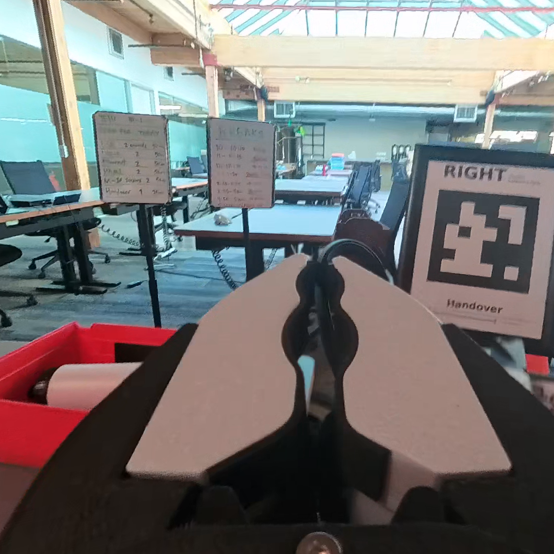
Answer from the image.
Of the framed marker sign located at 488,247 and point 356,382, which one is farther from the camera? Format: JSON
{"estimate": "framed marker sign located at 488,247"}

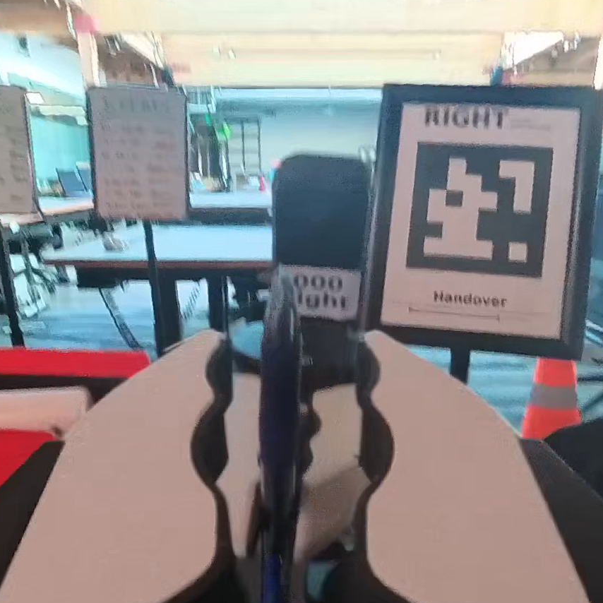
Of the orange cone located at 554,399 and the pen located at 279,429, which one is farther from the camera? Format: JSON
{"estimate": "orange cone"}

